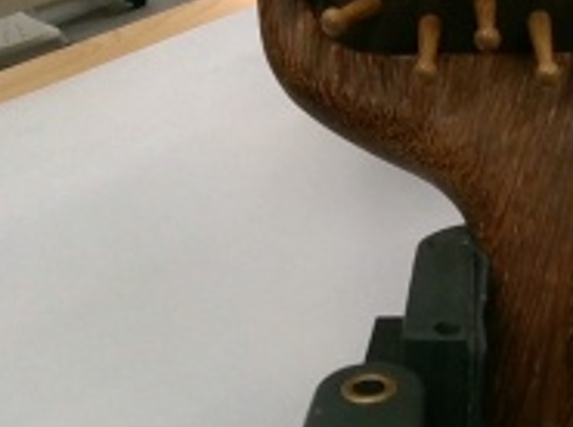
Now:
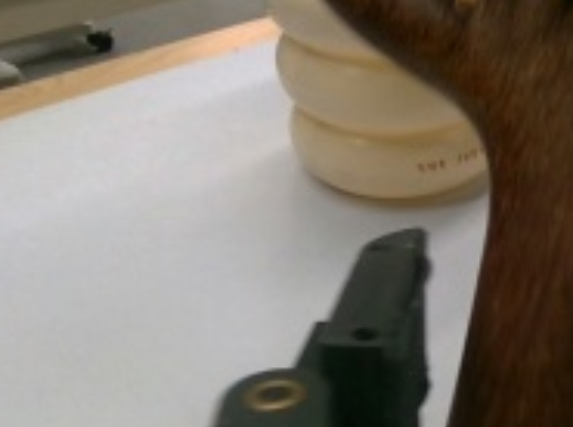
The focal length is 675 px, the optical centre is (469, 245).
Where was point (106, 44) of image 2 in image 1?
[141, 0]
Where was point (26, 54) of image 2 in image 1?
[66, 14]
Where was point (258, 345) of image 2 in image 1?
[349, 280]
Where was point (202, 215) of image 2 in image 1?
[278, 157]
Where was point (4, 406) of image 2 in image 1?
[118, 346]
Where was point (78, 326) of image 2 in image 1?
[175, 269]
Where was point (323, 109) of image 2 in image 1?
hidden
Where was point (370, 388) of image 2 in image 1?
on the gripper
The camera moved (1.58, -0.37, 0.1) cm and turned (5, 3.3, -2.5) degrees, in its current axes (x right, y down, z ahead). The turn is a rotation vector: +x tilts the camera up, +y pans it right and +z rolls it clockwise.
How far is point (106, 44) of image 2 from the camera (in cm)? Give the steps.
In image 1: (141, 0)
Lens distortion: small
With the camera's turn undone = (141, 0) rotated by (-5, -3.3, 2.5) degrees = (112, 44)
Disparity in x = 112 - 106 = 6 px, too small to triangulate
Estimated depth ≈ 186.7 cm
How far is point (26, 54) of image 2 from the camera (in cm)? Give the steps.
In image 1: (66, 14)
Lens distortion: small
With the camera's turn undone = (66, 14) rotated by (-5, -3.3, 2.5) degrees = (33, 53)
Disparity in x = 33 - 26 = 7 px, too small to triangulate
Estimated depth ≈ 178.5 cm
